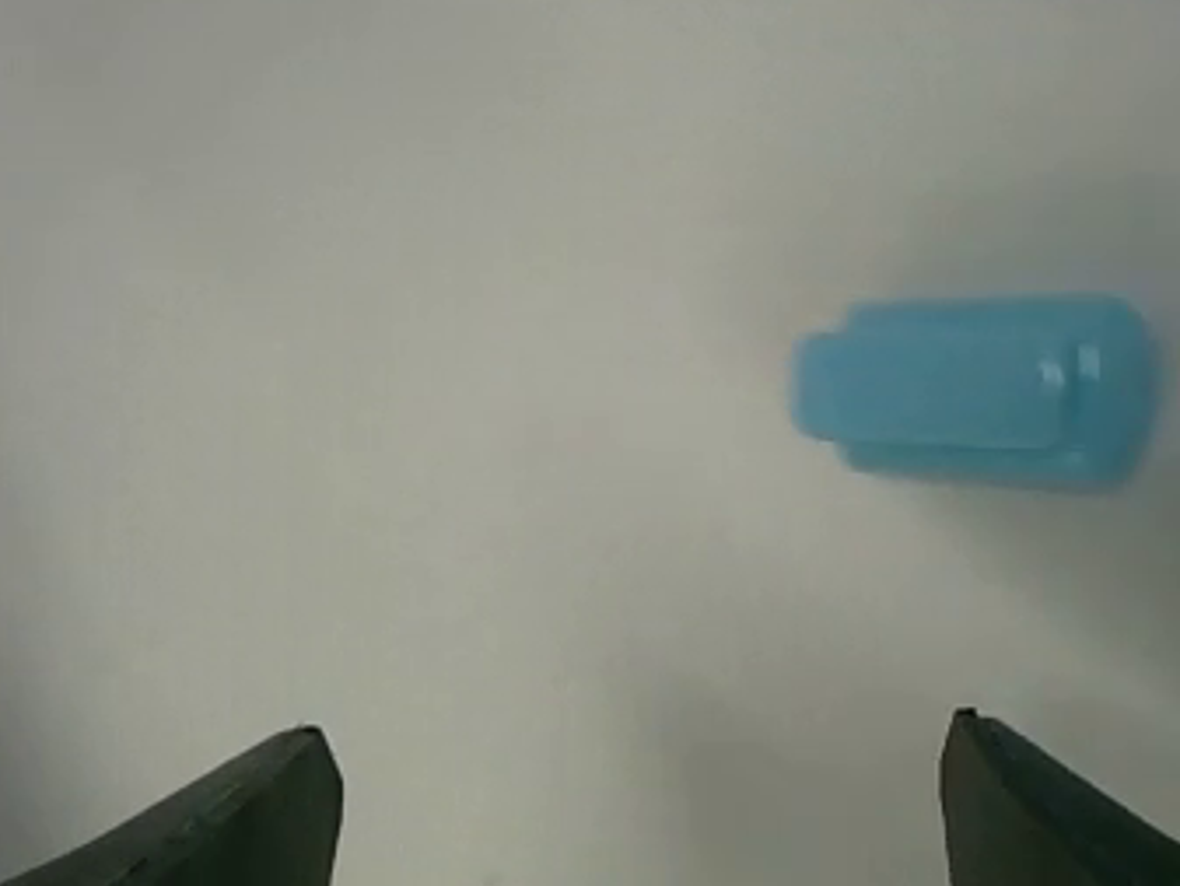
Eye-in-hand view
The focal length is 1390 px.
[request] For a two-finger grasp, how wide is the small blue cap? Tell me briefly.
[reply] 23 millimeters wide.
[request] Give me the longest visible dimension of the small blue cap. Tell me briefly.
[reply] It's about 47 millimeters long.
